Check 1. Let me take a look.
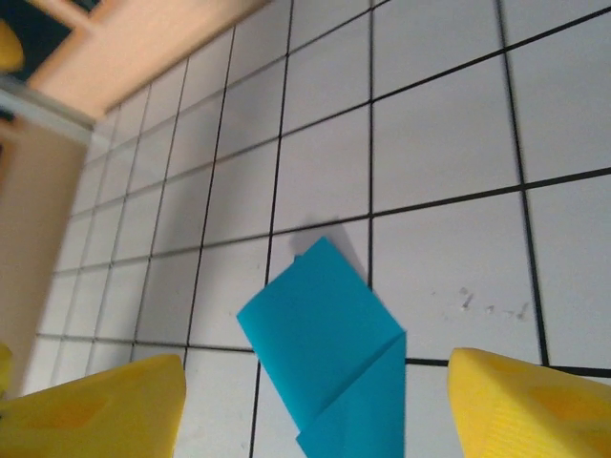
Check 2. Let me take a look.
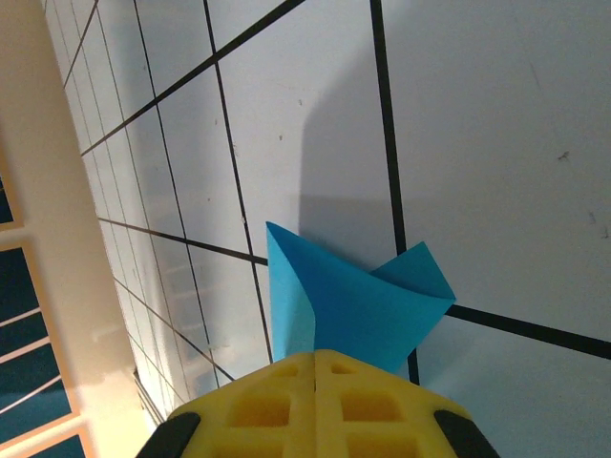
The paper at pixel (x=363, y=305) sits 12 cm from the camera.
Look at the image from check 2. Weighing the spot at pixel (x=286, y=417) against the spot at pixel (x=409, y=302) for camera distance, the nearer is the spot at pixel (x=286, y=417).
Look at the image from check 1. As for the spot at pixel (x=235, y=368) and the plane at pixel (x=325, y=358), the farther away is the spot at pixel (x=235, y=368).
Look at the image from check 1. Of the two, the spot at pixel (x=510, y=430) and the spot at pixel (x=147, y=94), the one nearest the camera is the spot at pixel (x=510, y=430).
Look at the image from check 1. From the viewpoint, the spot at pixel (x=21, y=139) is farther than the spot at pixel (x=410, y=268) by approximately 44 cm.
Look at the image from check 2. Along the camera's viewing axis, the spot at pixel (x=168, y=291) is 36 cm out.
